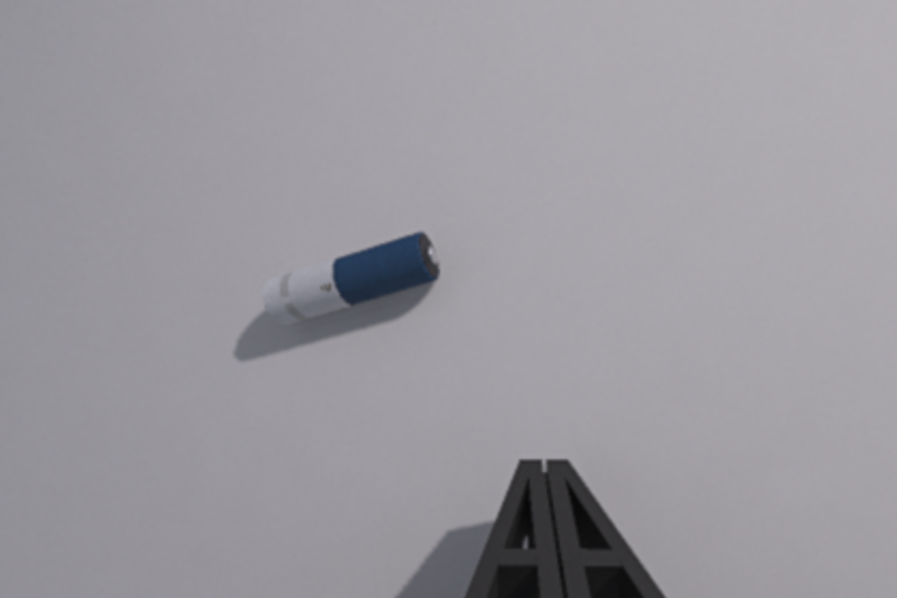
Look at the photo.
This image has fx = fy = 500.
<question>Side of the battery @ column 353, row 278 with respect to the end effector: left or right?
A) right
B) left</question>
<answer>B</answer>
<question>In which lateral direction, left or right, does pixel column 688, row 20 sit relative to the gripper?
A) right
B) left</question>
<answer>A</answer>
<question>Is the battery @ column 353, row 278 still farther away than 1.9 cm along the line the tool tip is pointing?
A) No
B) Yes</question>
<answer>B</answer>
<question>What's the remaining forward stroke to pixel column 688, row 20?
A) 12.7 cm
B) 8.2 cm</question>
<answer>B</answer>
